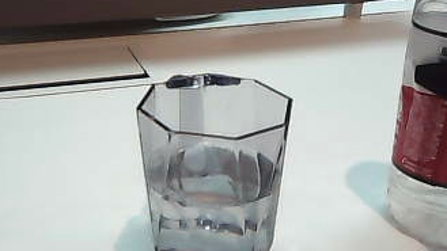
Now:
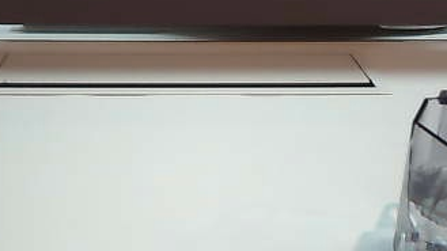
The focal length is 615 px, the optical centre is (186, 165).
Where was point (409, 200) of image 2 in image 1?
[149, 185]
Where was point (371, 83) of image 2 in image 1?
[146, 74]
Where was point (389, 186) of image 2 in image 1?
hidden
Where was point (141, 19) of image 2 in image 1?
out of view
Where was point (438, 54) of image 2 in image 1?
[211, 41]
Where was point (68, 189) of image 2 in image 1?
out of view
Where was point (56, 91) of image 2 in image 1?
out of view
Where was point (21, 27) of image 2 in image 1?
out of view
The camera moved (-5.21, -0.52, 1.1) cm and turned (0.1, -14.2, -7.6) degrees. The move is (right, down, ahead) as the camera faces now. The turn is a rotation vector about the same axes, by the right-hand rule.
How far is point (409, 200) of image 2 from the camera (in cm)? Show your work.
Same point in image 1: (149, 185)
Lens distortion: small
Without the rotation = (149, 185) rotated by (-0.1, 14.2, 7.6) degrees = (300, 191)
Parallax in x = 300 - 409 = -109 px
Pixels from centre = 300 - 186 = 114 px
Depth = (focal length × move right - pixels from centre × move ahead) / parallax = (615 × (-5.21) - 114 × 1.1) / (-109) = (-3204.15 - 125.4) / (-109) = -3329.55 / (-109) = 30.5 cm
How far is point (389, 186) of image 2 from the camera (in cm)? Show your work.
Same point in image 1: hidden, so can't triangulate
Depth ≈ 43.8 cm
